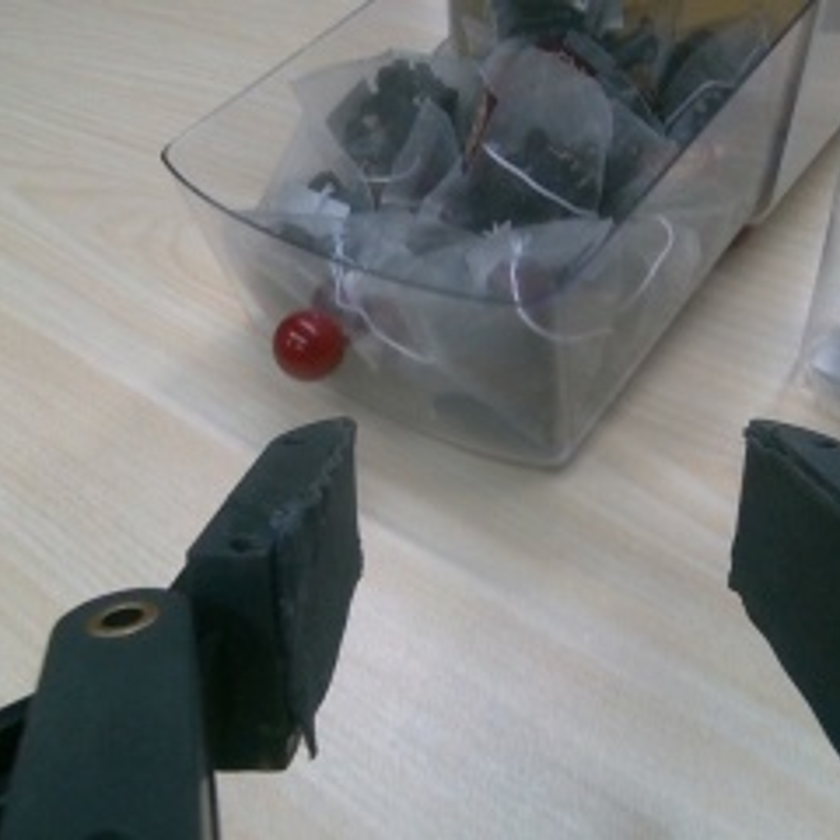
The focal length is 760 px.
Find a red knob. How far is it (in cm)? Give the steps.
Position in the image: (309, 344)
Edges: (281, 368), (336, 320)
Span in the image = √((336 - 281)² + (368 - 320)²) = 73 px
True span ≈ 1.8 cm
Depth = focal length · true span / span in the image = 760 · 1.8 / 73 = 18.7 cm
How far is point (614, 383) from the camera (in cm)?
19.6
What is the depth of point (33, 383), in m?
0.227
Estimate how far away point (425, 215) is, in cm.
19.7
